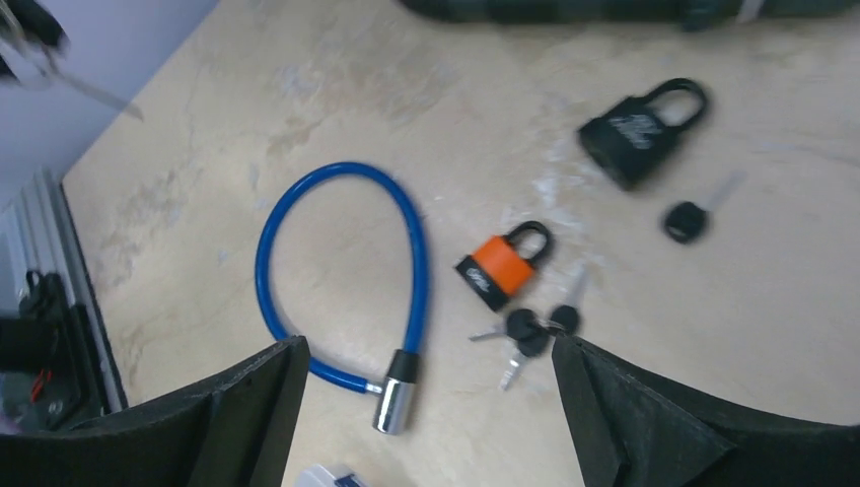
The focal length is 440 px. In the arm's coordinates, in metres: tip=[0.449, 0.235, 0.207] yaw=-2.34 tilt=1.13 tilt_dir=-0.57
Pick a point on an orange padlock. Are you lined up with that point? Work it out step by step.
Orange padlock: pixel (494, 269)
Going straight down, the gripper lands at: (534, 385)
Gap right in the image ≈ -0.018 m
Gap up in the image ≈ 0.080 m
Image right, in the arm's axes = (cos(yaw), sin(yaw)) = (cos(-2.34), sin(-2.34)) = (-0.696, -0.718)
Image up, in the arm's axes = (-sin(yaw), cos(yaw)) = (0.718, -0.696)
Move = gap right × image right + gap up × image up = -0.018 × (-0.696, -0.718) + 0.080 × (0.718, -0.696) = (0.070, -0.043) m
Target = tip + move = (0.449, 0.235) + (0.070, -0.043) = (0.519, 0.192) m
Distance to move = √(0.070² + (-0.043)²) = 0.082 m
Lined up (within 0.02 m)? 0.082 ≥ 0.02, so no
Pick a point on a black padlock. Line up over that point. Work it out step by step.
Black padlock: pixel (628, 139)
Going straight down, the gripper lands at: (534, 385)
Gap right in the image ≈ 0.085 m
Gap up in the image ≈ 0.158 m
Image right, in the arm's axes = (cos(yaw), sin(yaw)) = (cos(-2.34), sin(-2.34)) = (-0.696, -0.718)
Image up, in the arm's axes = (-sin(yaw), cos(yaw)) = (0.718, -0.696)
Move = gap right × image right + gap up × image up = 0.085 × (-0.696, -0.718) + 0.158 × (0.718, -0.696) = (0.054, -0.171) m
Target = tip + move = (0.449, 0.235) + (0.054, -0.171) = (0.503, 0.064) m
Distance to move = √(0.054² + (-0.171)²) = 0.179 m
Lined up before the move (within 0.02 m)? 0.179 ≥ 0.02, so no
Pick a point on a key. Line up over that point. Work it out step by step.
Key: pixel (685, 222)
Going straight down, the gripper lands at: (534, 385)
Gap right in the image ≈ 0.113 m
Gap up in the image ≈ 0.101 m
Image right, in the arm's axes = (cos(yaw), sin(yaw)) = (cos(-2.34), sin(-2.34)) = (-0.696, -0.718)
Image up, in the arm's axes = (-sin(yaw), cos(yaw)) = (0.718, -0.696)
Move = gap right × image right + gap up × image up = 0.113 × (-0.696, -0.718) + 0.101 × (0.718, -0.696) = (-0.006, -0.151) m
Target = tip + move = (0.449, 0.235) + (-0.006, -0.151) = (0.443, 0.084) m
Distance to move = √((-0.006)² + (-0.151)²) = 0.151 m
Lined up before the move (within 0.02 m)? 0.151 ≥ 0.02, so no
